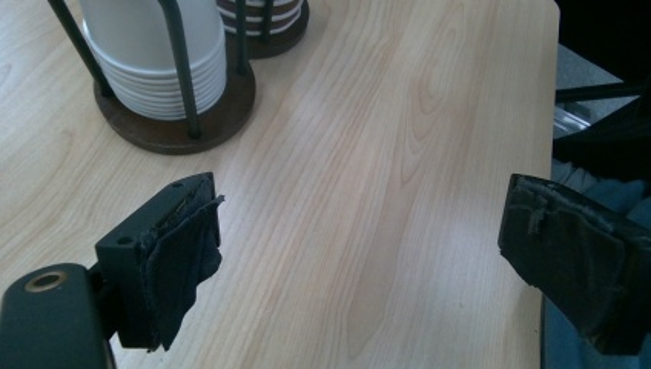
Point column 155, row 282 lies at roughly 6.9cm from the camera.
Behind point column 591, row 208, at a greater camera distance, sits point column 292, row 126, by 19.0cm.
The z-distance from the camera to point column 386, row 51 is 31.3cm.
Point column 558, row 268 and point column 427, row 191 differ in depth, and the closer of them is point column 558, row 268.
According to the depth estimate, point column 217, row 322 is 19.0cm from the camera.
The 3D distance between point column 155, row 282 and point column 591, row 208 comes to 9.0cm.
